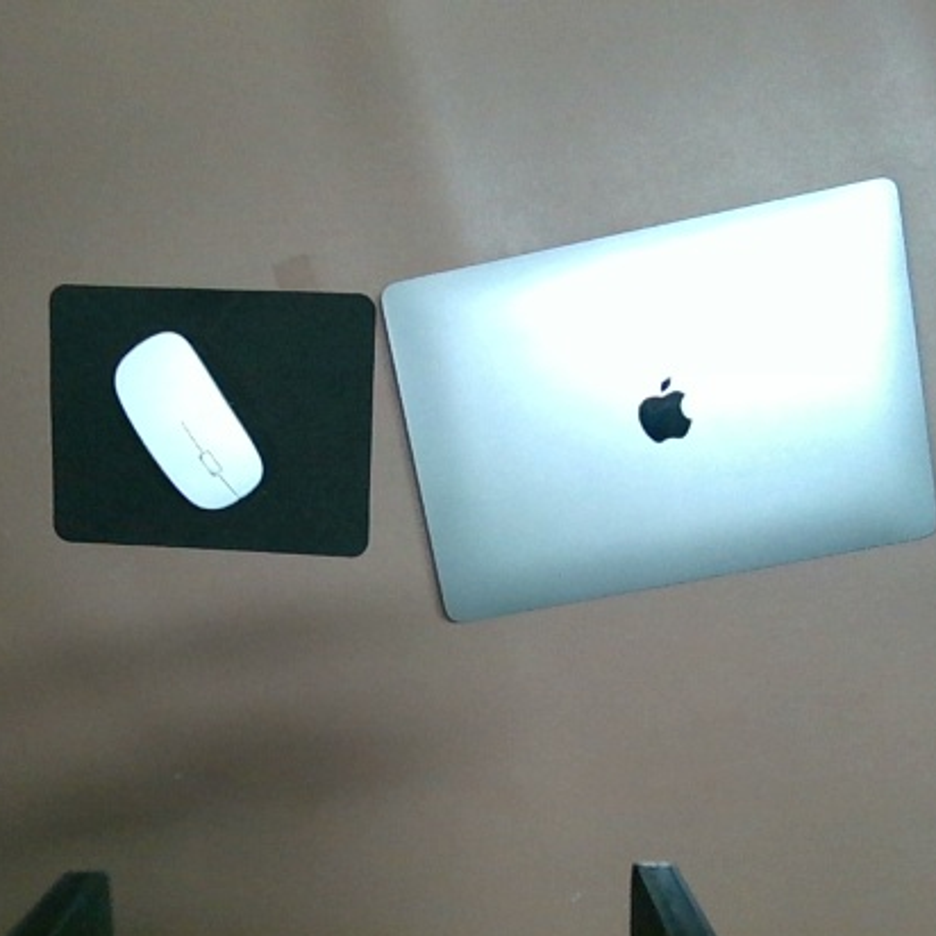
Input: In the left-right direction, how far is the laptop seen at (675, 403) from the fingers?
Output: Roughly 6 in right for the laptop seen at (675, 403).
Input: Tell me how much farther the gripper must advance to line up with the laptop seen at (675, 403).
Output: Looks like 15 in.
